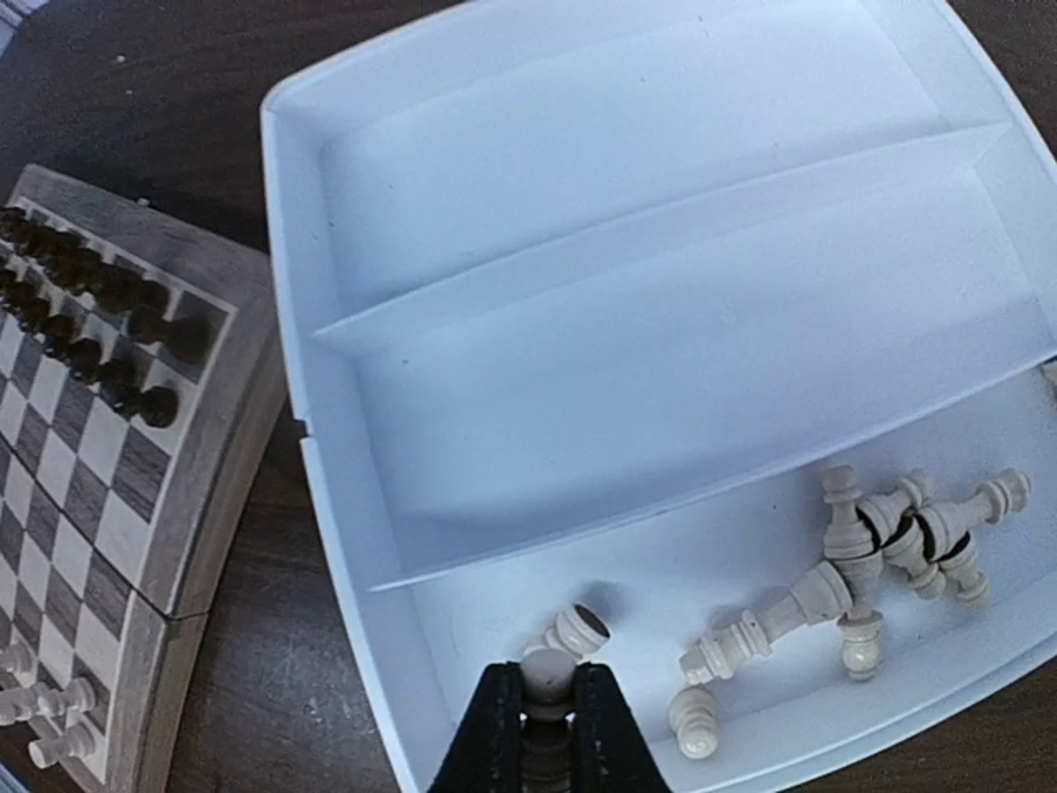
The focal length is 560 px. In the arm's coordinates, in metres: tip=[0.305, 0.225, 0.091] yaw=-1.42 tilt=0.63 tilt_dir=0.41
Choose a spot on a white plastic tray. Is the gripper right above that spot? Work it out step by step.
White plastic tray: at (621, 263)
Spot straight below the gripper: (545, 692)
Gap right in the picture ≈ 0.014 m
Gap up in the picture ≈ 0.112 m
Picture right, in the arm's axes = (cos(yaw), sin(yaw)) = (cos(-1.42), sin(-1.42)) = (0.150, -0.989)
Picture up, in the arm's axes = (-sin(yaw), cos(yaw)) = (0.989, 0.150)
Move = gap right · picture right + gap up · picture up = 0.014 · (0.150, -0.989) + 0.112 · (0.989, 0.150) = (0.113, 0.003) m
Goal = tip + move = (0.305, 0.225) + (0.113, 0.003) = (0.418, 0.228) m
Distance to move = √(0.113² + 0.003²) = 0.113 m
Lined up (within 0.02 m)? 0.113 ≥ 0.02, so no
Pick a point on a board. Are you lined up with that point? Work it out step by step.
Board: at (119, 512)
Spot straight below the gripper: (545, 692)
Gap right in the picture ≈ -0.185 m
Gap up in the picture ≈ 0.024 m
Picture right, in the arm's axes = (cos(yaw), sin(yaw)) = (cos(-1.42), sin(-1.42)) = (0.150, -0.989)
Picture up, in the arm's axes = (-sin(yaw), cos(yaw)) = (0.989, 0.150)
Move = gap right · picture right + gap up · picture up = -0.185 · (0.150, -0.989) + 0.024 · (0.989, 0.150) = (-0.004, 0.187) m
Goal = tip + move = (0.305, 0.225) + (-0.004, 0.187) = (0.301, 0.412) m
Distance to move = √((-0.004)² + 0.187²) = 0.187 m
Lined up (within 0.02 m)? 0.187 ≥ 0.02, so no
